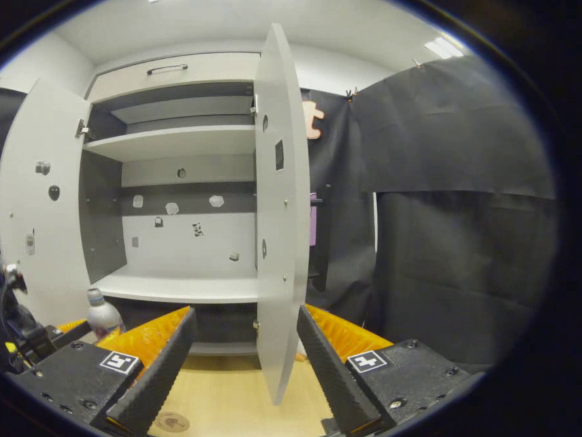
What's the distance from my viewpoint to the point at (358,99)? 42.5 in, roughly.
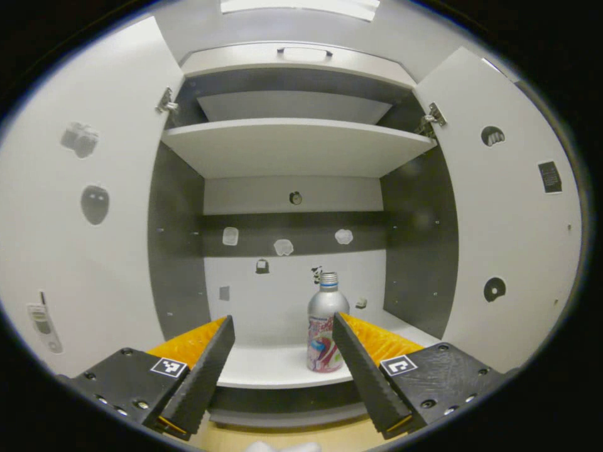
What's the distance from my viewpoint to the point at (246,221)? 18.5 in, roughly.
